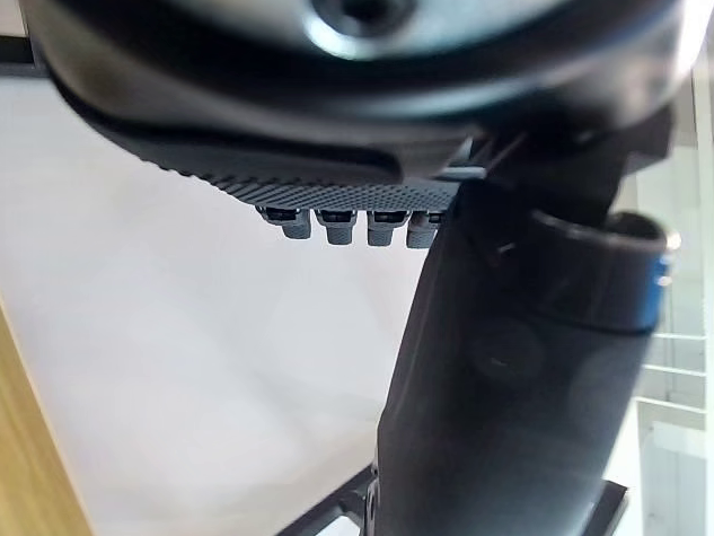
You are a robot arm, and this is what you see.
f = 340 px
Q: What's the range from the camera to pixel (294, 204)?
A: about 3.6 inches
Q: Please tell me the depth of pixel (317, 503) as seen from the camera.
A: about 18.0 inches
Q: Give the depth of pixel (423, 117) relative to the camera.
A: about 1.7 inches
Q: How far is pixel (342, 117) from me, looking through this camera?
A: about 1.7 inches
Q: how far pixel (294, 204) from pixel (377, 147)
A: about 1.9 inches
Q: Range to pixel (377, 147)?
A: about 1.9 inches
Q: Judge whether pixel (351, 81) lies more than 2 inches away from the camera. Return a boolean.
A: false
